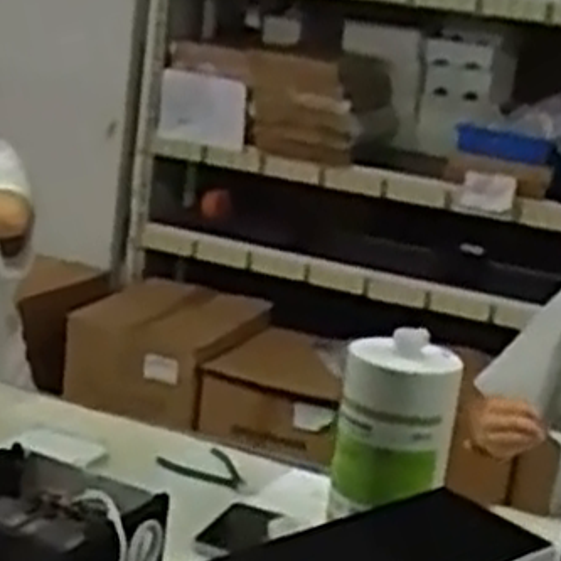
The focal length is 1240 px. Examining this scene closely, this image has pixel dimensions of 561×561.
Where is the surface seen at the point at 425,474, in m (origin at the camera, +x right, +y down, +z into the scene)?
(0.160, 0.215, 1.376)

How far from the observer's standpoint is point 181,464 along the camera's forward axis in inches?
66.54

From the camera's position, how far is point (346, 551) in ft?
3.405

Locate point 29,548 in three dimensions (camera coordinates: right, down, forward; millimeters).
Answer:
(-250, 266, 1223)

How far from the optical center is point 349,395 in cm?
137.1

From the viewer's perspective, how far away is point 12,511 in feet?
4.225

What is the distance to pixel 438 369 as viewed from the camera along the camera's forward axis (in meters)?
1.384

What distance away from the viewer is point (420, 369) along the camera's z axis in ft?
4.522

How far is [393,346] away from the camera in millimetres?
1396

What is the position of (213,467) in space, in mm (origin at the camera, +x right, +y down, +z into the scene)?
(-93, 259, 1712)

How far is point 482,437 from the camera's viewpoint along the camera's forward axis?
1632mm

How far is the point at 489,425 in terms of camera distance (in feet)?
5.336
